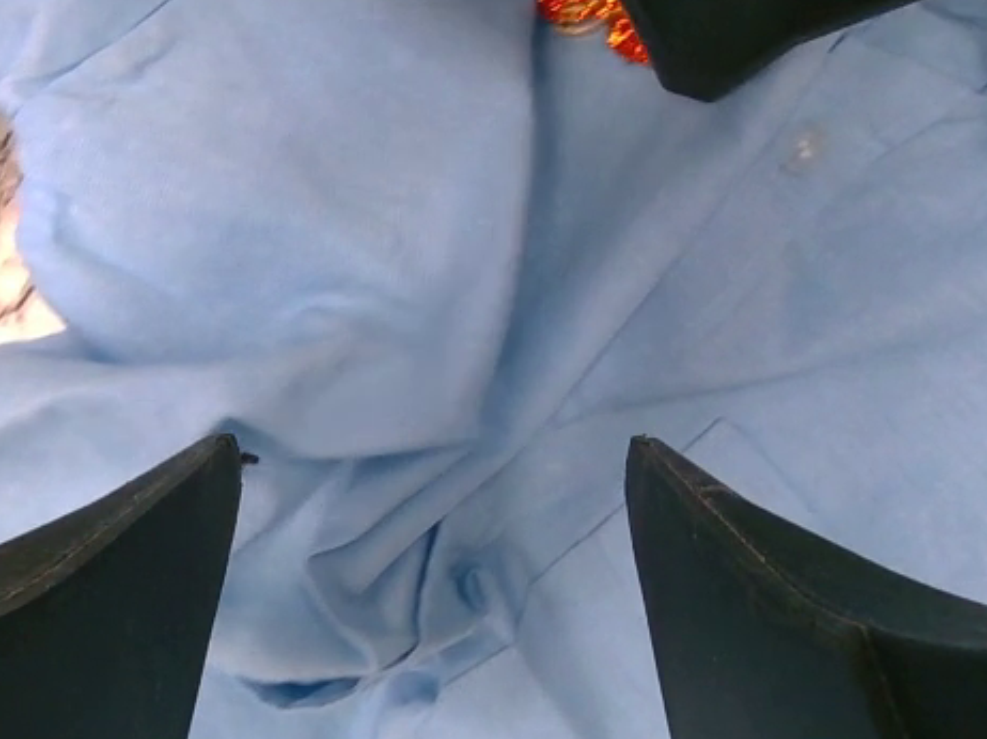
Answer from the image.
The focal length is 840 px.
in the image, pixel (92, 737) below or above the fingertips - below
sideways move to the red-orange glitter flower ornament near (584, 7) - right 1.4 inches
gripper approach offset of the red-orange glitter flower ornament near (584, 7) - 4.4 inches
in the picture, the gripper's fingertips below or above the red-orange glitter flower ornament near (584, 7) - below
